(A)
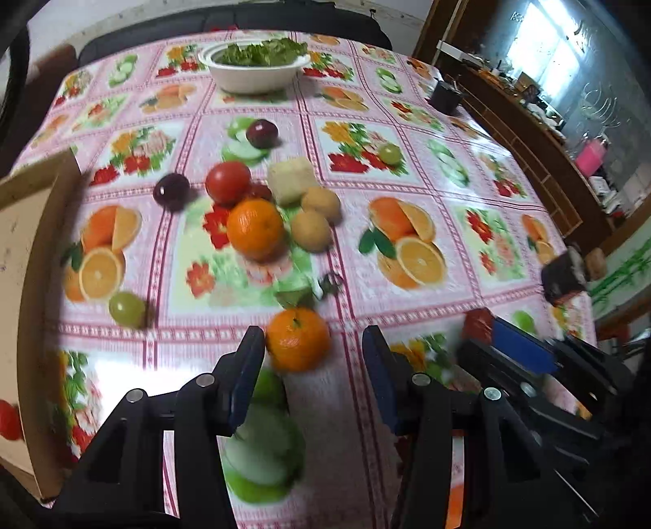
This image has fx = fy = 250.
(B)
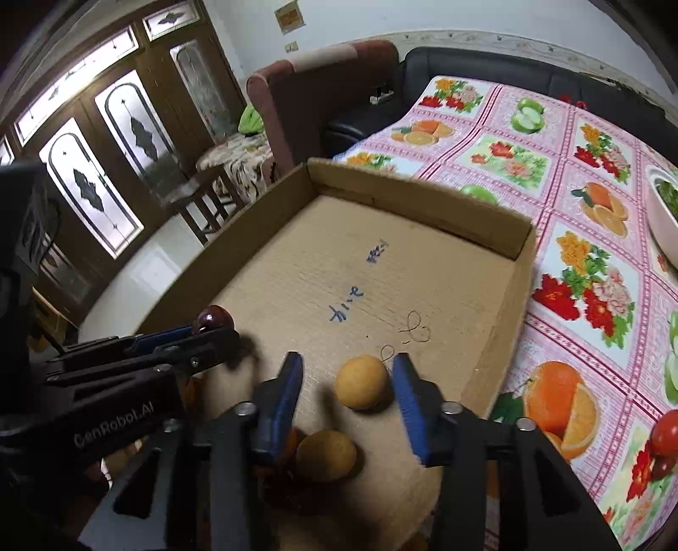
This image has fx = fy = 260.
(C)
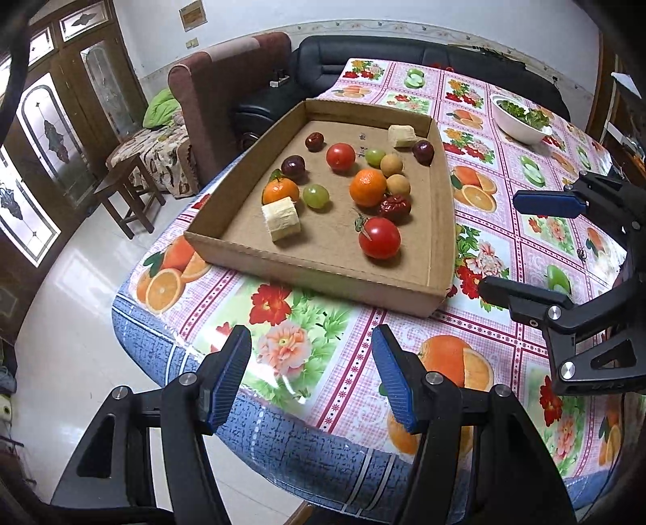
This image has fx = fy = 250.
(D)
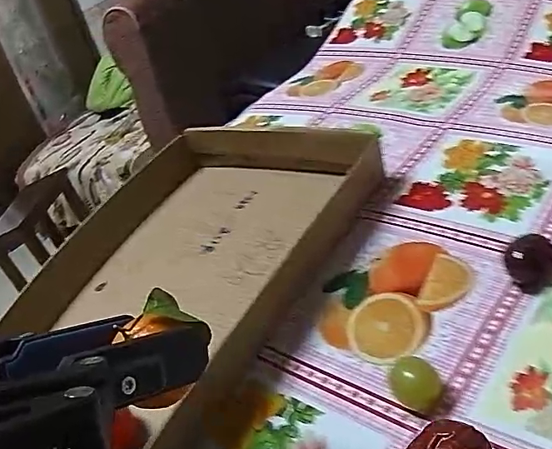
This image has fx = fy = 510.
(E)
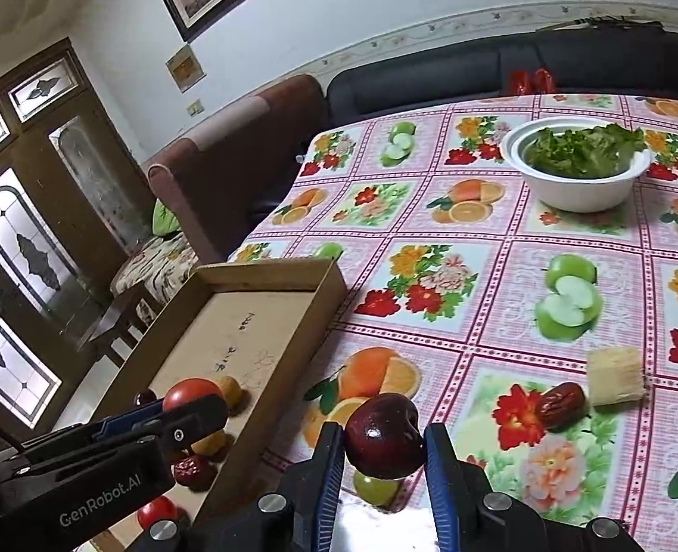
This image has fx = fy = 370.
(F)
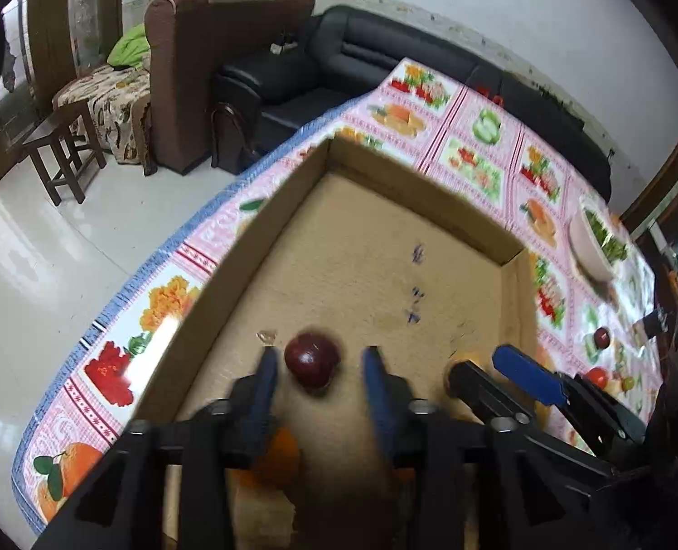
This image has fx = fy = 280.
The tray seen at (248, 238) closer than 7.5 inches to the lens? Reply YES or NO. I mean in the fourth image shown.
NO.
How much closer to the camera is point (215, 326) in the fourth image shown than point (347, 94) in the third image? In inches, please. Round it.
5 inches.
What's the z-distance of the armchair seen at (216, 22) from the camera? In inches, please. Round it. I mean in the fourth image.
Around 57 inches.
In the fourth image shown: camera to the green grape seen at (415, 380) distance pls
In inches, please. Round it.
Around 8 inches.
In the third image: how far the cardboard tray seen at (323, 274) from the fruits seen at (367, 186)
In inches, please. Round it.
Around 4 inches.
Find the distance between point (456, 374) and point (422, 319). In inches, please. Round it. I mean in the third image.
Around 2 inches.
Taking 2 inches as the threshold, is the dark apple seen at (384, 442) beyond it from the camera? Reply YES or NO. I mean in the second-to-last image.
YES.
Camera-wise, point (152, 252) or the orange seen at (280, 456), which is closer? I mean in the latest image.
The orange seen at (280, 456).
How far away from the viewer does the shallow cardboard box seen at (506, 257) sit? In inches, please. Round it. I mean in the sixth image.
Around 9 inches.
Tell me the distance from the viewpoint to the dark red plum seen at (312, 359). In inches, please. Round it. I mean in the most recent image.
Around 5 inches.
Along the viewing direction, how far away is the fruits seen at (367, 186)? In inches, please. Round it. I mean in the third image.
Around 8 inches.
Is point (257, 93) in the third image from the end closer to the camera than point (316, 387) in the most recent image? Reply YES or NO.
NO.
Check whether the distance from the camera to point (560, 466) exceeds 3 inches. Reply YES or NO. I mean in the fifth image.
YES.
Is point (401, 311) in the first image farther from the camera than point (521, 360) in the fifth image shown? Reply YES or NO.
NO.
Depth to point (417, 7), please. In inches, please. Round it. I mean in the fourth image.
Around 22 inches.
